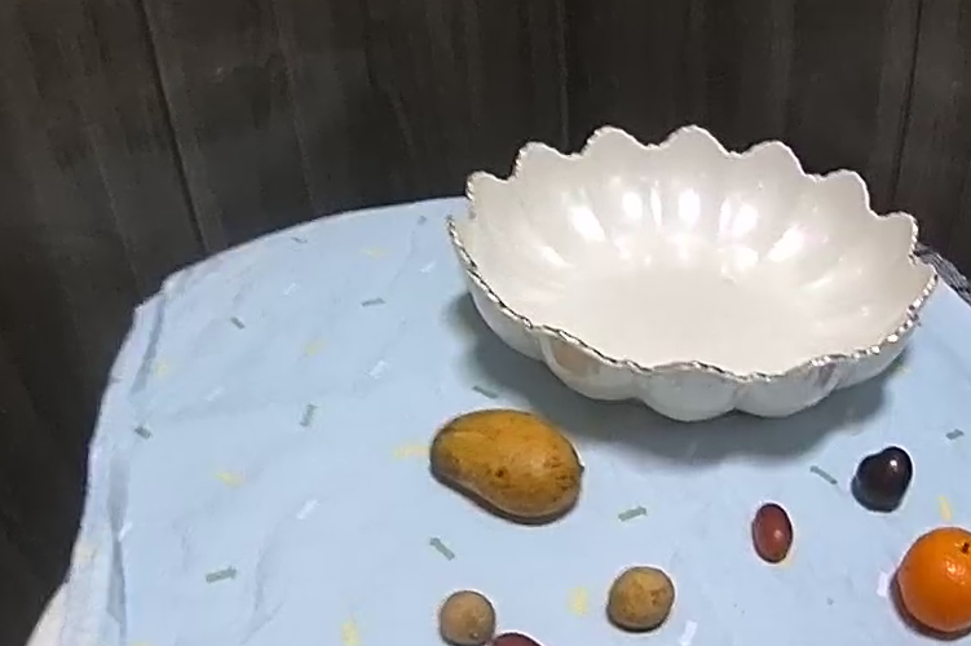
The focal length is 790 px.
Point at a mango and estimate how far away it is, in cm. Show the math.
Position in the image: (507, 467)
Opposite edges: (442, 428), (578, 496)
Apparent size = sqrt((578 - 442)**2 + (496 - 428)**2) = 152 px
Real size ~ 7.3 cm
Distance = focal length * real size / apparent size = 790 * 7.3 / 152 = 37.9 cm
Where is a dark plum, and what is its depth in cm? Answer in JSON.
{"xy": [885, 476], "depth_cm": 33.2}
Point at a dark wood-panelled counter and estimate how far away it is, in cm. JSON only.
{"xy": [332, 7], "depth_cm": 58.8}
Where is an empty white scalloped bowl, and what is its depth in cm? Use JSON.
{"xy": [689, 279], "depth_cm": 49.1}
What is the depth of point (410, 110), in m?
0.69
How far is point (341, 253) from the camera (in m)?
0.56
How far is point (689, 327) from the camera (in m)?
0.45
